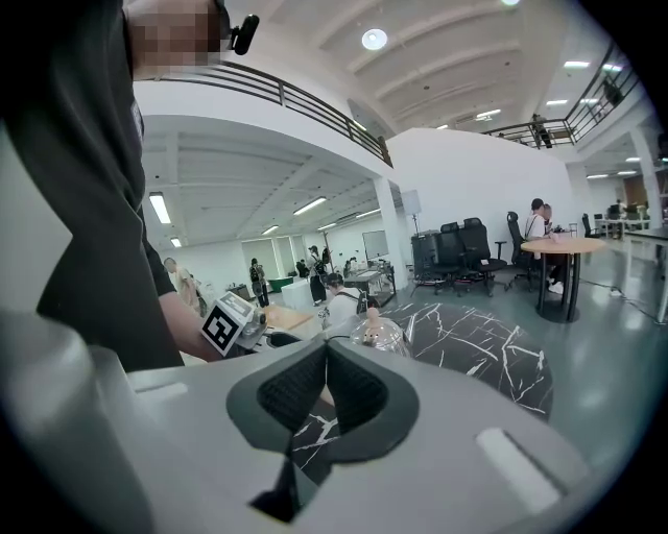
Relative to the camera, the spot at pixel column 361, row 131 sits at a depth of 3.0 metres.
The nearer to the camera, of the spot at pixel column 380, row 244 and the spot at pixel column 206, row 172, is the spot at pixel column 206, row 172.
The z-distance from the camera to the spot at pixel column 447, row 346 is 0.4 metres.
